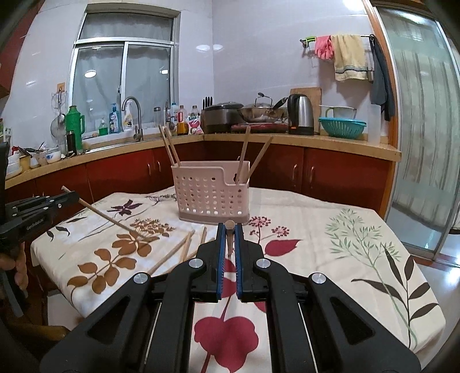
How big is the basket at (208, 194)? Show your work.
Actual span ≈ 15.9 cm
Edges: (210, 161), (210, 223)
Apparent span = 223 − 161 = 62 px
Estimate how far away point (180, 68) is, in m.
1.48
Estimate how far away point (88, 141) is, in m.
1.06
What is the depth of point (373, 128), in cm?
69.2
